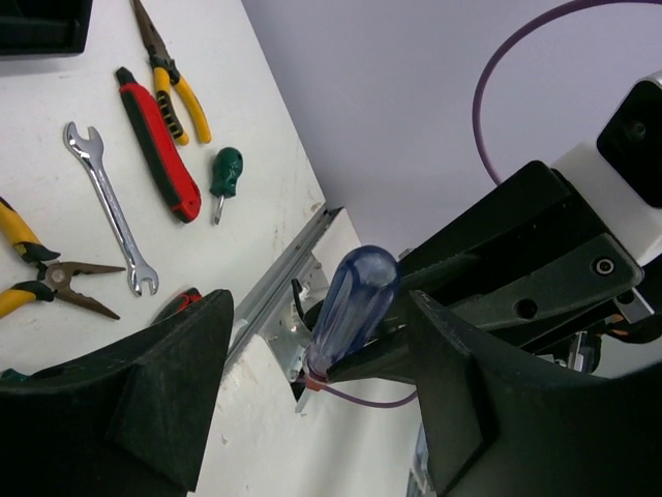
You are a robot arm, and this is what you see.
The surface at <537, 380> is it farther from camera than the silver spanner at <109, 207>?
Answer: No.
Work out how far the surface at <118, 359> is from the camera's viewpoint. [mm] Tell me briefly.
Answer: Estimated at 82 mm.
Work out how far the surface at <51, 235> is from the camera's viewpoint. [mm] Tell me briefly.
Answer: Estimated at 296 mm.
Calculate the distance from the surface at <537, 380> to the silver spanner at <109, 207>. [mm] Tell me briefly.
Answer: About 365 mm, straight-line.
